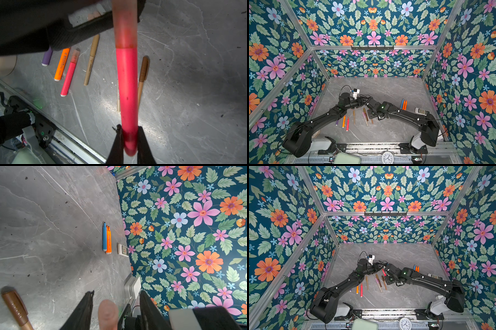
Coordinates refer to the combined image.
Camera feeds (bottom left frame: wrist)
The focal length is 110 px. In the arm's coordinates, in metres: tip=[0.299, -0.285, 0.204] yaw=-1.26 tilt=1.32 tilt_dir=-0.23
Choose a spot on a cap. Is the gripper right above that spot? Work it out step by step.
Cap: at (108, 313)
Spot straight below the gripper: (11, 300)
Error right in the image ≈ 0.319 m
Error up in the image ≈ -0.040 m
Image right, in the arm's axes = (cos(yaw), sin(yaw)) = (cos(-1.26), sin(-1.26)) = (0.306, -0.952)
Image up, in the arm's axes = (-sin(yaw), cos(yaw)) = (0.952, 0.306)
Move = error right × image right + error up × image up = 0.319 × (0.306, -0.952) + (-0.040) × (0.952, 0.306) = (0.060, -0.316) m
Target = tip + move = (0.299, -0.285) + (0.060, -0.316) = (0.359, -0.601) m
Length of the move = √(0.060² + (-0.316)²) = 0.322 m
Lined up (within 0.02 m)? 0.322 ≥ 0.02, so no
